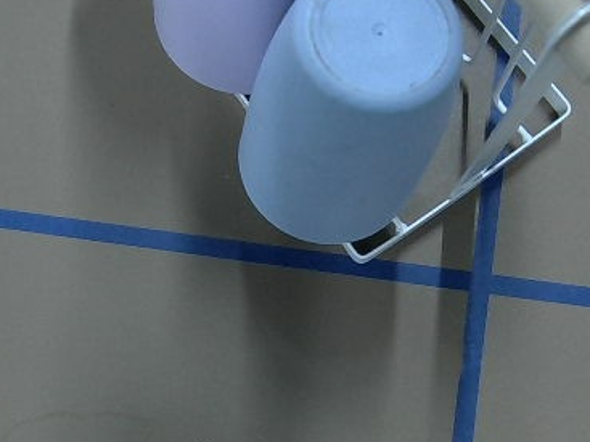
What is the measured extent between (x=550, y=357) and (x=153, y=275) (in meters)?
0.204

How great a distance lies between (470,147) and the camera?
39.0 centimetres

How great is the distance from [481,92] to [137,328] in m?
0.217

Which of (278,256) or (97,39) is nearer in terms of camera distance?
(278,256)

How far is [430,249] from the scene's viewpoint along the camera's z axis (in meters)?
0.379

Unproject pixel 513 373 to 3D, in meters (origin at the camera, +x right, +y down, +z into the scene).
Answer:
(0.109, 0.076, 0.364)

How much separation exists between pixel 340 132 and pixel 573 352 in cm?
20.1

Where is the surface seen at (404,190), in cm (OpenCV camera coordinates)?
(4.1, -1.1, 28.1)

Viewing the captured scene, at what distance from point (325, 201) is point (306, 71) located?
62 millimetres

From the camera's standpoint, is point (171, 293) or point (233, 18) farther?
point (171, 293)

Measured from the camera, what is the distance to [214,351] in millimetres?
370

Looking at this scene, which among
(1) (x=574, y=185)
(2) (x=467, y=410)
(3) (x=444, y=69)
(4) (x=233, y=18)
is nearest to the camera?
(3) (x=444, y=69)

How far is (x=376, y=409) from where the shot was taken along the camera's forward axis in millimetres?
362

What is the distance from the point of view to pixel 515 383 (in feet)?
1.191

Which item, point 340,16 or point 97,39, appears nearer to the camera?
point 340,16

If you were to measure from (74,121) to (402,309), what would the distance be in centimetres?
19.8

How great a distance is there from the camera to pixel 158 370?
36.8 centimetres

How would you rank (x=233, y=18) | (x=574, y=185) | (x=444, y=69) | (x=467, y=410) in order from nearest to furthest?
(x=444, y=69) → (x=233, y=18) → (x=467, y=410) → (x=574, y=185)

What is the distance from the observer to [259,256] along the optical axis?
0.380 m

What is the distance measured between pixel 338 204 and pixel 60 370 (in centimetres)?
18.2

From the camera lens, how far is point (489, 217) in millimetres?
381

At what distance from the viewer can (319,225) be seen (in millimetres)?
299

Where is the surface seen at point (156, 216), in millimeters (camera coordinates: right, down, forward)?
(-72, -2, 385)
